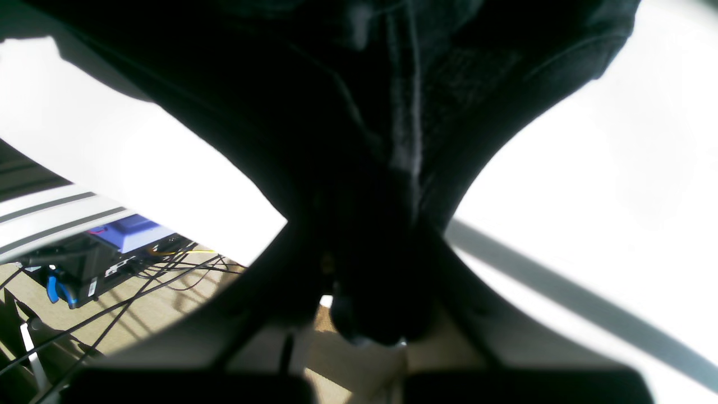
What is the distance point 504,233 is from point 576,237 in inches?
1.61

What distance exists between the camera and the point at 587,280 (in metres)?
0.189

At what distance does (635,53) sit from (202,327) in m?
0.211

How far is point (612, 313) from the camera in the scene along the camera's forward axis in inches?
7.64

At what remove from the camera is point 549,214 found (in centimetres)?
18.0

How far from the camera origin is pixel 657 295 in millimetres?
186

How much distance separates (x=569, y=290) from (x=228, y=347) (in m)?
0.212

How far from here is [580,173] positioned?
0.170 meters

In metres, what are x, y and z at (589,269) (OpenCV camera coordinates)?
(0.140, 0.041, 0.187)

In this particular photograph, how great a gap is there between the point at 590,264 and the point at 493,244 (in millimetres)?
59

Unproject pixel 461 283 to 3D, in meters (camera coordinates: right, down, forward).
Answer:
(0.023, 0.018, 0.068)

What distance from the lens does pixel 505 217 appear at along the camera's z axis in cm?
18.4

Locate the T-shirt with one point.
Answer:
(392,111)

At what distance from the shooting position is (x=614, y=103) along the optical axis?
0.513 feet

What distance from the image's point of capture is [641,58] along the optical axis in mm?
148
